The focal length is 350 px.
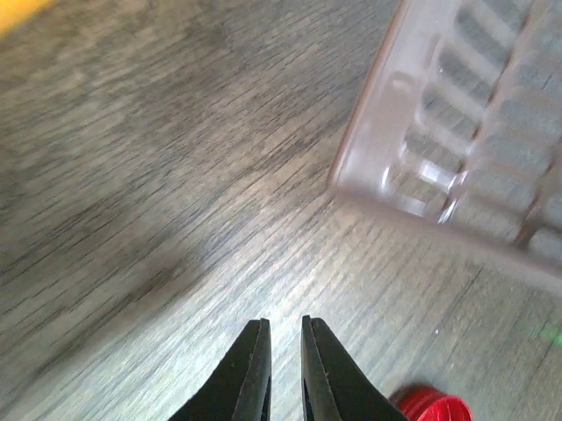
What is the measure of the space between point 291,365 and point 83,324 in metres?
0.077

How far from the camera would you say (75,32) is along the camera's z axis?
0.307ft

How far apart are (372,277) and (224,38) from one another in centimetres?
11.5

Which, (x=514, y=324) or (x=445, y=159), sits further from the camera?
(x=514, y=324)

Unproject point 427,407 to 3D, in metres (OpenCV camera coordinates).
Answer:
(0.069, 0.094, 0.165)

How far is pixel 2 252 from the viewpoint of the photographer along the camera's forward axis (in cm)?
8.8

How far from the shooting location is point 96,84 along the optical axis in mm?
97

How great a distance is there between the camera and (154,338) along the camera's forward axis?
0.109m

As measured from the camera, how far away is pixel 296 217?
13.4cm

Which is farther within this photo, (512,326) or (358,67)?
(512,326)

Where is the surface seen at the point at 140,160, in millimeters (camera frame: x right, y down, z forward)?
(-44, -16, 104)

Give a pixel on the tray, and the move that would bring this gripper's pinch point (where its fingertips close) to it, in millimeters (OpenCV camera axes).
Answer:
(457, 132), offset (93, -79, 91)

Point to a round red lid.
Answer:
[435, 408]

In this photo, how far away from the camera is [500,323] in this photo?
221mm

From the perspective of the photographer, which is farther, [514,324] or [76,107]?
[514,324]

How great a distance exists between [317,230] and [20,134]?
0.101 metres

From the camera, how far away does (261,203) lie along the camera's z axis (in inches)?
4.96

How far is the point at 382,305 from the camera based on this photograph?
0.532ft
